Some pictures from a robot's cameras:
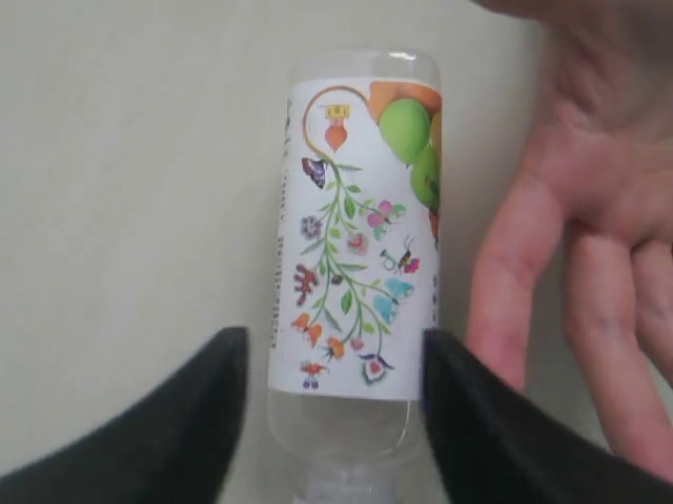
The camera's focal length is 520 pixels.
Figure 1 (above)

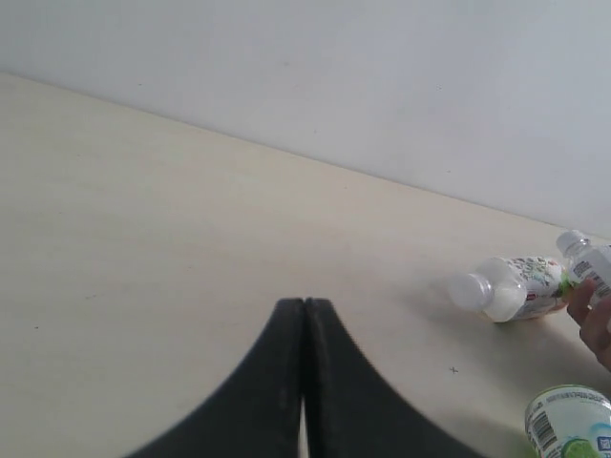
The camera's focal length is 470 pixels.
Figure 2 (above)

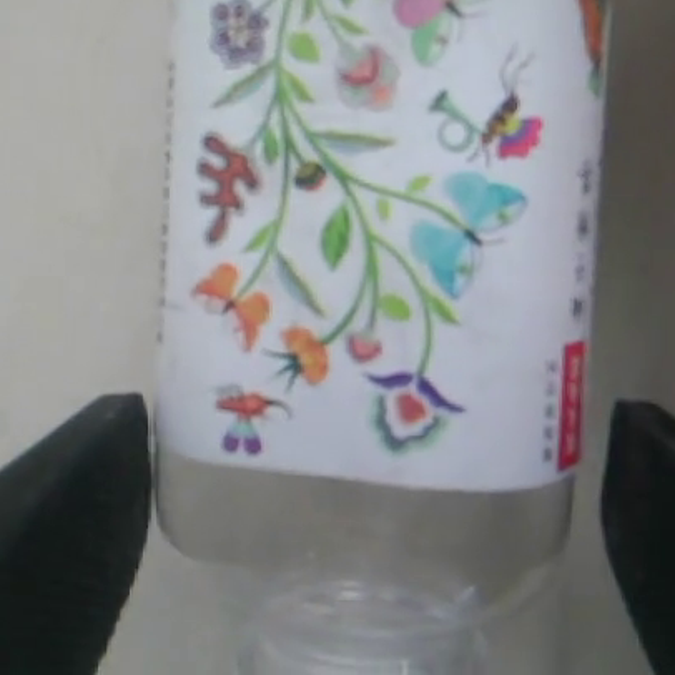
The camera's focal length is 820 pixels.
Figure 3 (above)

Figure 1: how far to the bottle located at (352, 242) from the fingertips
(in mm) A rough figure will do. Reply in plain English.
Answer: The Euclidean distance from the gripper fingertips to the bottle located at (352, 242) is 70 mm.
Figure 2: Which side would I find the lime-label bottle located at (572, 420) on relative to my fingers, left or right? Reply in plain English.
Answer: Relative to my fingers, the lime-label bottle located at (572, 420) is on my right.
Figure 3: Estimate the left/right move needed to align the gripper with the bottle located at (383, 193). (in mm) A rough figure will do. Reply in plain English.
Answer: The lateral offset of the bottle located at (383, 193) from the gripper fingertips is 1 mm to the left.
